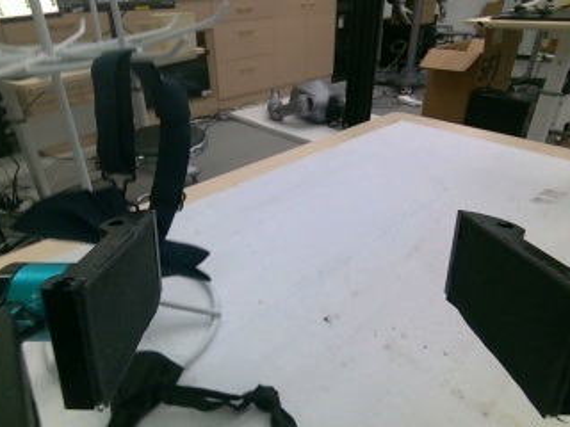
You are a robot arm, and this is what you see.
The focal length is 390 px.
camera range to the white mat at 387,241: 0.41 m
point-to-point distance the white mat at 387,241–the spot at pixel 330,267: 0.08 m
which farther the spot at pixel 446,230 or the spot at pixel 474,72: the spot at pixel 474,72
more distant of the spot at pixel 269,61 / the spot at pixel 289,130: the spot at pixel 269,61
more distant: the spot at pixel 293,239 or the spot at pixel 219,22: the spot at pixel 219,22
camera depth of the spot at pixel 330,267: 0.37 m
